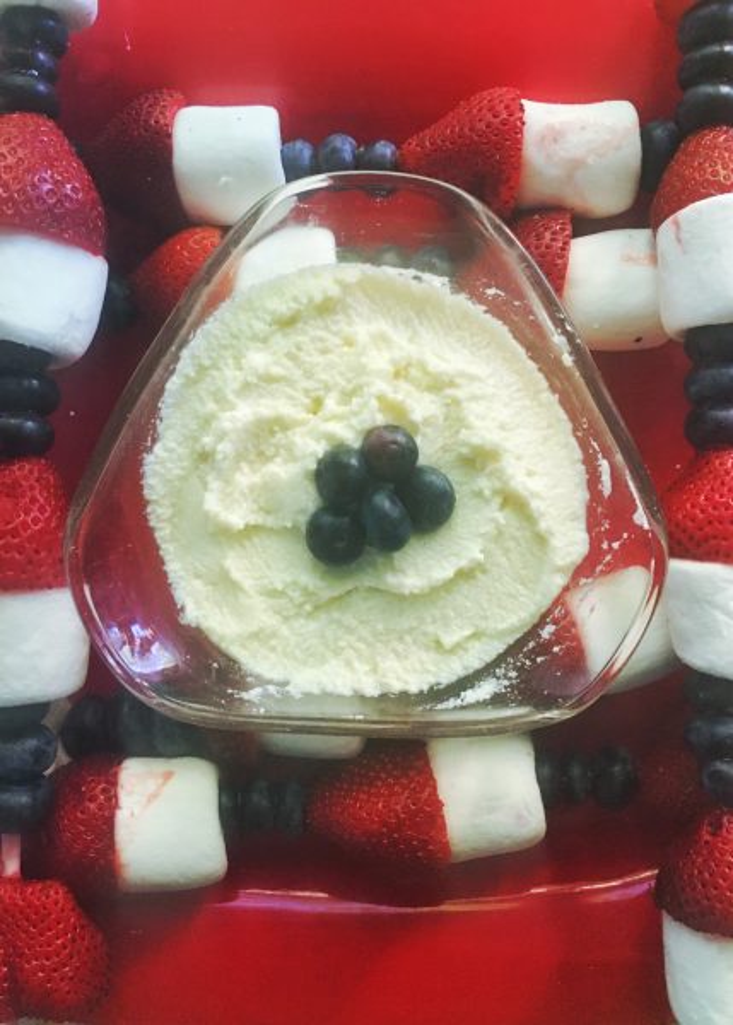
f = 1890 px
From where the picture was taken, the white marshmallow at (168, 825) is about 42 centimeters away.
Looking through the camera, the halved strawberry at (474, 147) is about 43 centimeters away.
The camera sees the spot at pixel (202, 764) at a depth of 43 centimeters.
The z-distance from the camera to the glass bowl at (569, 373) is 42 centimeters.
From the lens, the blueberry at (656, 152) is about 44 centimeters away.
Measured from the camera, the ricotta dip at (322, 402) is 42 centimeters away.
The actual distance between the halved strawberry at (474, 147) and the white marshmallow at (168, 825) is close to 17 centimeters.
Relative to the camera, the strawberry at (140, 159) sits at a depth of 44 centimeters.
